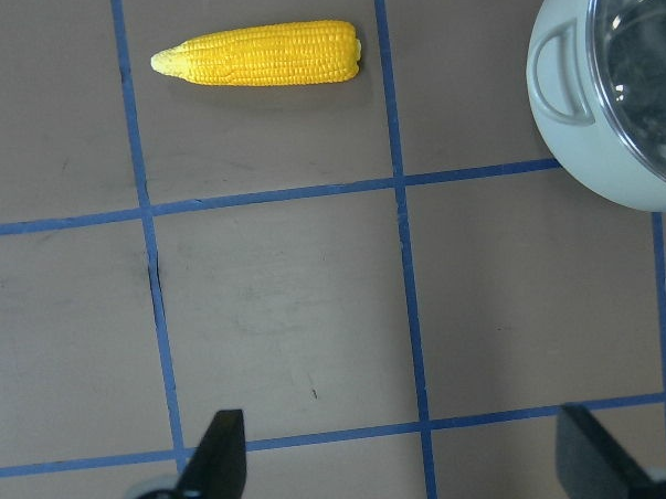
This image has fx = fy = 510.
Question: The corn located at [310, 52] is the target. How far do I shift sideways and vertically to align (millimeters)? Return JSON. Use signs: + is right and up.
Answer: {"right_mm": -51, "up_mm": 182}

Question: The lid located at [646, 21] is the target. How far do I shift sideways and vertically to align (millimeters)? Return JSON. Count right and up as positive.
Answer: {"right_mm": 233, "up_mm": 209}

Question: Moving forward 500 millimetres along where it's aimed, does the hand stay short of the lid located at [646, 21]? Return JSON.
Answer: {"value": false}

